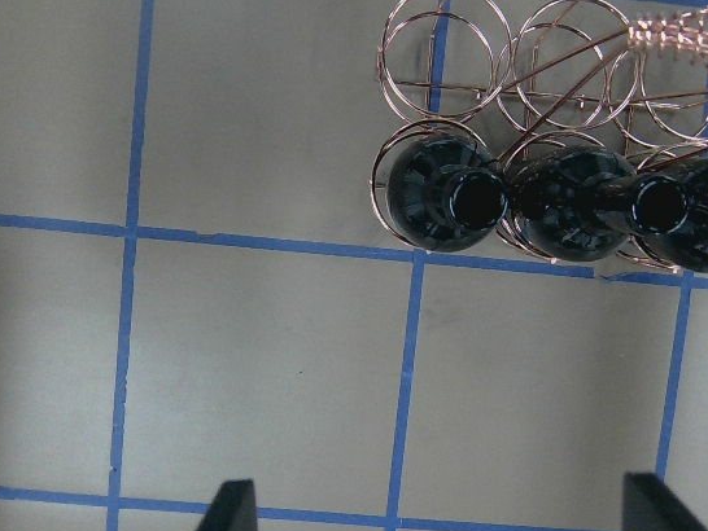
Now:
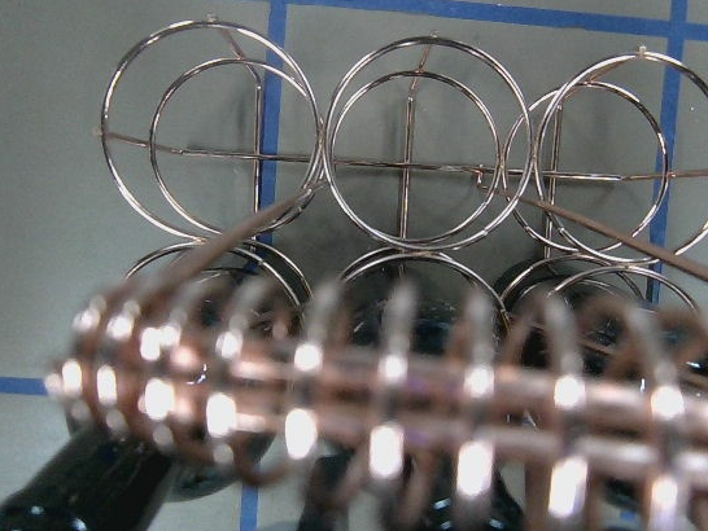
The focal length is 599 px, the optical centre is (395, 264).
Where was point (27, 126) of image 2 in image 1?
[272, 60]
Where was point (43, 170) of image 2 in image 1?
[281, 91]
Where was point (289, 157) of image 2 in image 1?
[453, 85]
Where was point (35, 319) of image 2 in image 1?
[270, 195]
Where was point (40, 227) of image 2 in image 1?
[277, 131]
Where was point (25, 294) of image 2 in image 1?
[264, 178]
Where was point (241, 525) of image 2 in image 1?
[406, 347]
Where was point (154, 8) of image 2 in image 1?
out of view
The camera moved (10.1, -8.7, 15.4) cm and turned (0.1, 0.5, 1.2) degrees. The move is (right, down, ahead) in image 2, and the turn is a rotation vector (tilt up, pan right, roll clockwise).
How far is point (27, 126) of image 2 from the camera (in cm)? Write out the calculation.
Match in image 1: (272, 60)
Lens distortion: small
Without the rotation = (272, 60) rotated by (-0.1, -0.5, -1.2) degrees = (262, 63)
Parallax in x = 262 - 27 = 235 px
Pixels from centre = 262 - 395 = -133 px
Depth = (focal length × move right - pixels from centre × move ahead) / parallax = (599 × 10.1 - (-133) × 15.4) / 235 = (6049.9 - (-2048.2)) / 235 = 8098.1 / 235 = 34.5 cm
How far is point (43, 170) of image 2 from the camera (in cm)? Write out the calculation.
Match in image 1: (281, 91)
Lens distortion: small
Without the rotation = (281, 91) rotated by (-0.1, -0.5, -1.2) degrees = (272, 94)
Parallax in x = 272 - 43 = 229 px
Pixels from centre = 272 - 395 = -123 px
Depth = (focal length × move right - pixels from centre × move ahead) / parallax = (599 × 10.1 - (-123) × 15.4) / 229 = (6049.9 - (-1894.2)) / 229 = 7944.1 / 229 = 34.7 cm
